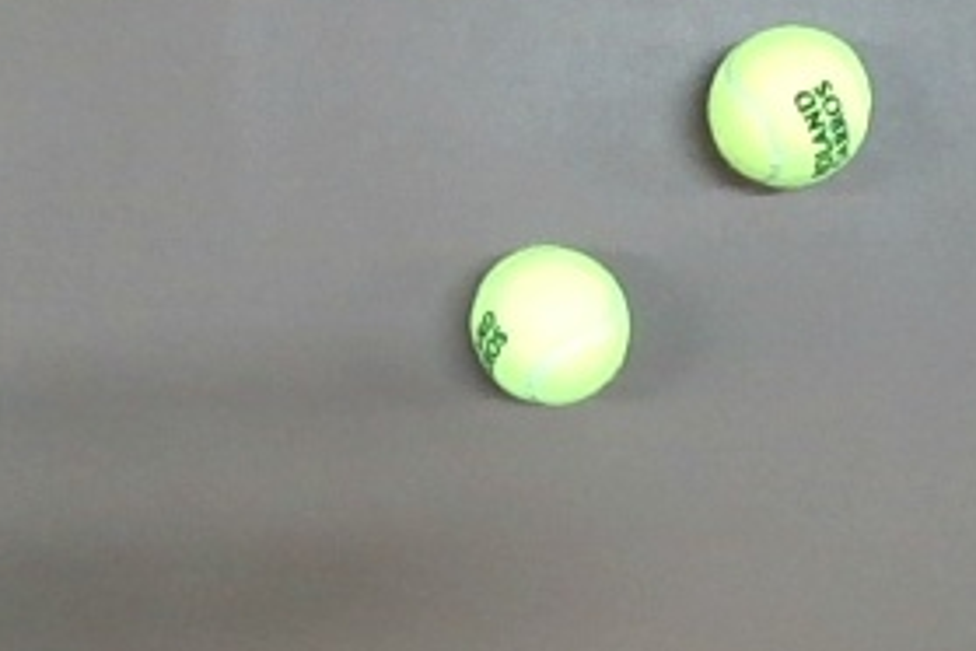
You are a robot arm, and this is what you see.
I'm curious how wide the yellow-green tennis ball at pixel (554,323) is. I need it in cm.
about 6.5 cm
